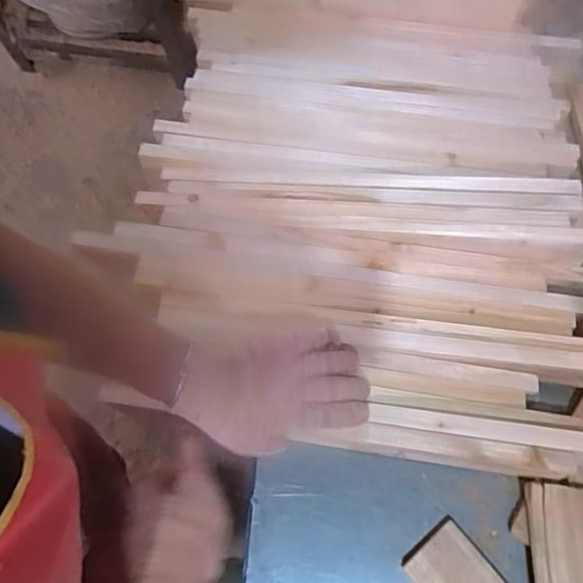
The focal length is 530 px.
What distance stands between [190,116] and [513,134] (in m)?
0.42

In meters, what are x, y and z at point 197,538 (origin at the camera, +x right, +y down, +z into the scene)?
(-0.077, 0.205, 0.459)

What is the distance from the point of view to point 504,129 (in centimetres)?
67.0

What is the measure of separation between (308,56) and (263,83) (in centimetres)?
8.0

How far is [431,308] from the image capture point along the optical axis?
58.4cm

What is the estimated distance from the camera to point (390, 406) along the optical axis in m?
0.55

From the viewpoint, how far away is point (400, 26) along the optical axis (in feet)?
2.45

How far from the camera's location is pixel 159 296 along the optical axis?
2.035 ft

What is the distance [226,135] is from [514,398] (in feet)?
1.54

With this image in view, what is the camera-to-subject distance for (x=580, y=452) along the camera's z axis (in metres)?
0.50

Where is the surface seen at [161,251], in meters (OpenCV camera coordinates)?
(-0.153, -0.048, 0.636)

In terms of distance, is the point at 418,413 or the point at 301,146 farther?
the point at 301,146

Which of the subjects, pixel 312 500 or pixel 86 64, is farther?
pixel 86 64

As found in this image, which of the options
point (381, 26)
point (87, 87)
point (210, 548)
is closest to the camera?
point (210, 548)

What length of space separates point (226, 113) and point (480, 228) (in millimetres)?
363

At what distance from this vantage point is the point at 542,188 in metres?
0.58

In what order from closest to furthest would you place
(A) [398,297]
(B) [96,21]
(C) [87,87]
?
(A) [398,297], (B) [96,21], (C) [87,87]

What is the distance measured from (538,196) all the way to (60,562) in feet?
1.79

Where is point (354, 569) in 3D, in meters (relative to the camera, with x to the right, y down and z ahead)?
(0.066, 0.287, 0.564)

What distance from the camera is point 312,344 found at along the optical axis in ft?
1.82

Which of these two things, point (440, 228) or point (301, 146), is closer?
point (440, 228)

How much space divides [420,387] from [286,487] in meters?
0.19

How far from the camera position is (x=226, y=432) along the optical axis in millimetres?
503
